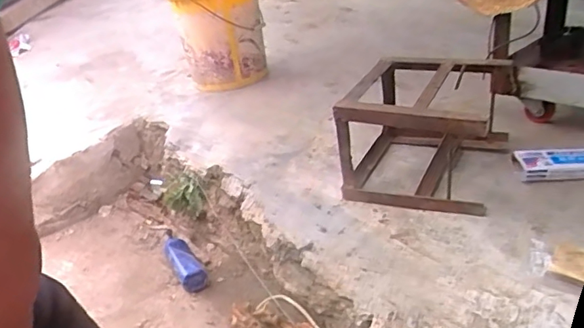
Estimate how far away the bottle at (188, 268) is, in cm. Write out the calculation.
Edges: (169, 238), (201, 290)
Physical size ≈ 15.2 cm
Size in pixels = √((201 - 169)² + (290 - 238)²) = 61 px
Focal length ≈ 510 px
Depth = focal length × physical size / size in pixels = 510 × 15.2 / 61 = 127.1 cm
